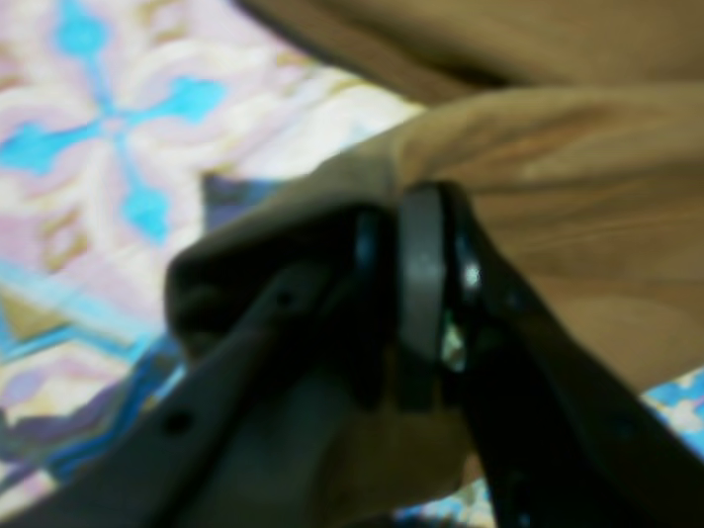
[request] What is the distance between the camera and the surface at 74,37, in centimeters?
[reply] 14.3 cm
[request] the depth at the surface at 657,340, in centimeters?
[reply] 15.1 cm
[request] Estimate the distance between the camera and the surface at 384,100. I need it in centimeters.
[reply] 15.0 cm
